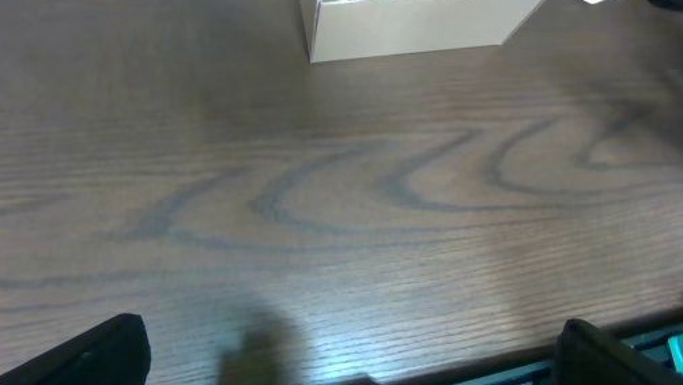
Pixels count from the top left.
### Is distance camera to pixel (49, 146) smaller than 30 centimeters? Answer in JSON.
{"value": false}

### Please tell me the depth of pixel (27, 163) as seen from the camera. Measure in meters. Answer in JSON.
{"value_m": 0.358}

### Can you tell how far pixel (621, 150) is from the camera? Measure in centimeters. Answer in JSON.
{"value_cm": 42.7}

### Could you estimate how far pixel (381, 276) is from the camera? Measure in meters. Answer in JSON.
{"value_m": 0.379}

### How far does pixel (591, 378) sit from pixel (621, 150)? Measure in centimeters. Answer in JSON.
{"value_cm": 42.2}

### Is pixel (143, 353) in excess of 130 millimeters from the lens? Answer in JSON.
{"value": false}

